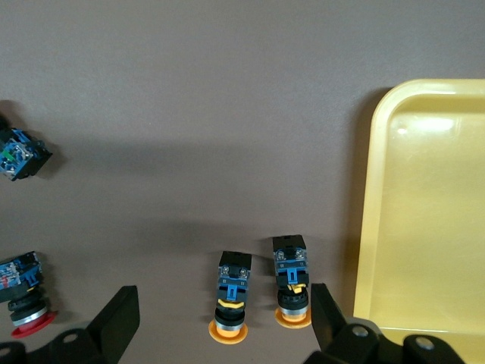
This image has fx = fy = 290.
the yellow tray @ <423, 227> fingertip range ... 22 cm
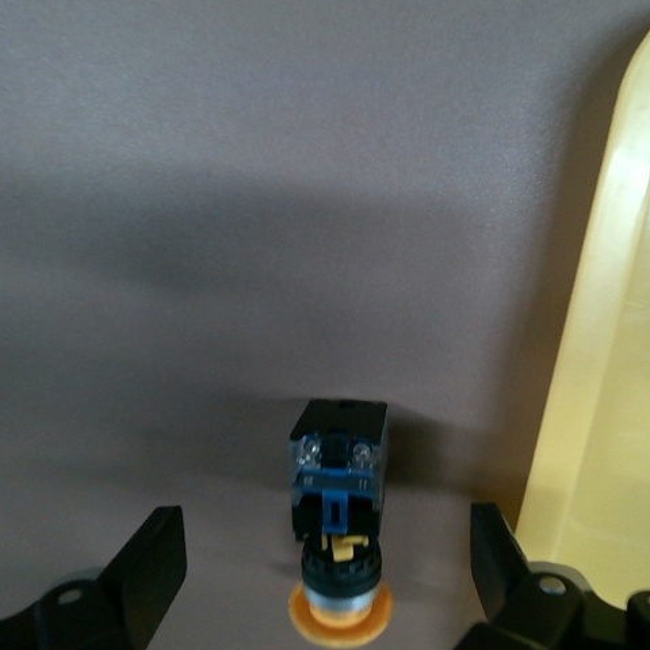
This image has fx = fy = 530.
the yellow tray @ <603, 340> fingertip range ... 10 cm
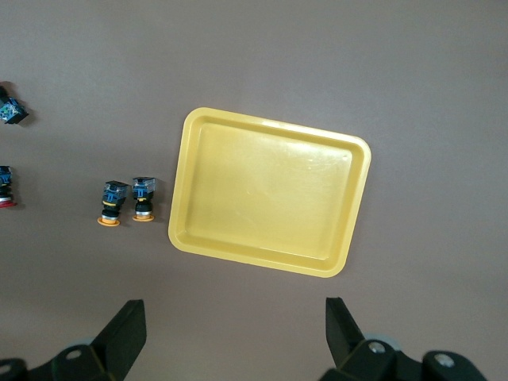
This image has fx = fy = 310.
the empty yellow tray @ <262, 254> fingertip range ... 42 cm
